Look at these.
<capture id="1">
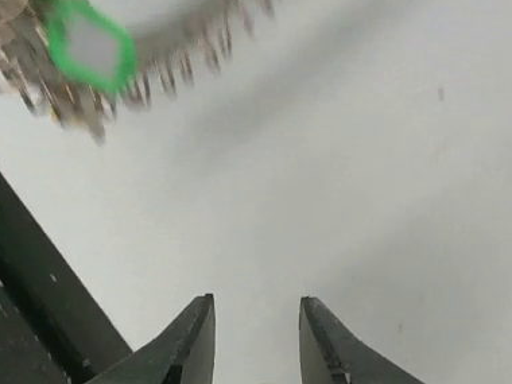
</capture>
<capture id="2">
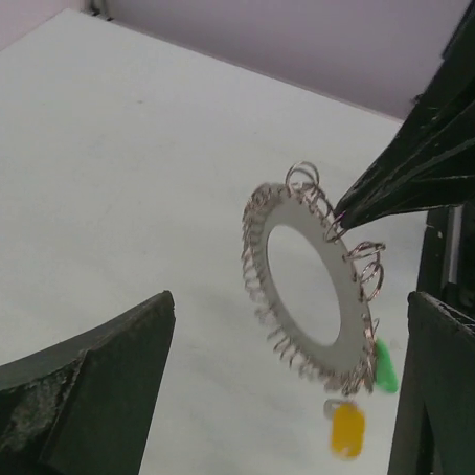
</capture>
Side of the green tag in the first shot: left.
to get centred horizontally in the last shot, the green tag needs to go left.
